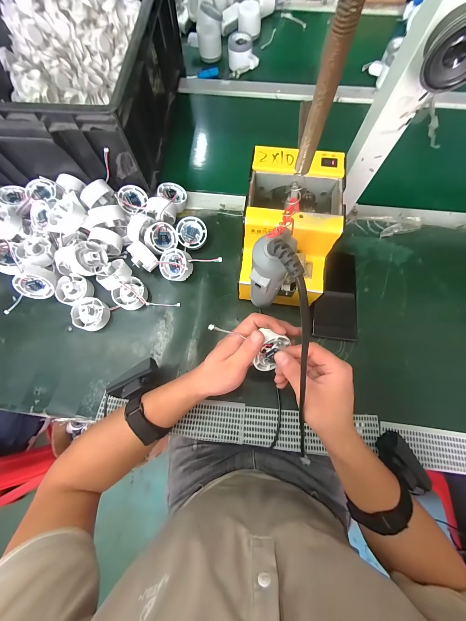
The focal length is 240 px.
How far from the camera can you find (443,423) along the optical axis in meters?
0.37

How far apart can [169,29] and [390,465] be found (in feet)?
2.99

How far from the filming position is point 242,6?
23.76 inches

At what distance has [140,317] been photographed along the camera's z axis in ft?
1.37

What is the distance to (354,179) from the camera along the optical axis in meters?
0.37

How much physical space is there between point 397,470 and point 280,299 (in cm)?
26.5

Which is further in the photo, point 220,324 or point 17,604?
point 220,324

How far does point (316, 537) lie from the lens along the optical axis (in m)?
0.25

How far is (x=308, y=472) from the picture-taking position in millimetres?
478

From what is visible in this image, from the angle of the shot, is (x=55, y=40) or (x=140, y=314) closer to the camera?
(x=140, y=314)

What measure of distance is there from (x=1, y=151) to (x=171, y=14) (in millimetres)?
455

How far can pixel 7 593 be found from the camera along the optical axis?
0.20 meters

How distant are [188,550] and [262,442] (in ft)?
0.52

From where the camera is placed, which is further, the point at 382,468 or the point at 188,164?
the point at 188,164

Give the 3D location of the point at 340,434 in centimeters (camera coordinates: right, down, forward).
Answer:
(11.8, 13.5, 26.2)

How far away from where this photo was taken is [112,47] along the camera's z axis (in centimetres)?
53.0

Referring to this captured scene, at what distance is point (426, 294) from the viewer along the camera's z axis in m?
0.41

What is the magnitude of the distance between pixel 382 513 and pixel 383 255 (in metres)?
0.38

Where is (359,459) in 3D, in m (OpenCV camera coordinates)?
(0.143, 0.169, 0.272)

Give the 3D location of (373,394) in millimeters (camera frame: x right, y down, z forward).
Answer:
(221, 133, 377)

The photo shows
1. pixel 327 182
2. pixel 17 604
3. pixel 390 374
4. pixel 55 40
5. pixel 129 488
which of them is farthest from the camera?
pixel 129 488

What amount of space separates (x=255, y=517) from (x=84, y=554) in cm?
18.0

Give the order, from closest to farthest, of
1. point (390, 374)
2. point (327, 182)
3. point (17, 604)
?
point (17, 604) < point (327, 182) < point (390, 374)
